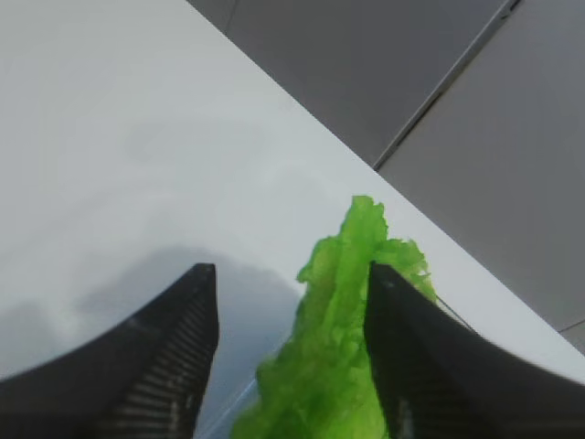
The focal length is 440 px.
Q1. Need the closer of the point at (188, 209) and the point at (55, 417) to the camera.
A1. The point at (55, 417).

Q2. Need the closer of the point at (159, 13) and the point at (130, 236) to the camera.
A2. The point at (130, 236).

Q3. Need the closer of the point at (555, 170) and the point at (148, 247) to the camera.
A3. The point at (148, 247).

Q4. Find the distance between the point at (270, 352) and the camera. In inches, please.
A4. 9.3 inches.

Q5. Using depth, how far is the point at (188, 209) from the point at (55, 417) (inches)?
A5. 8.6 inches.

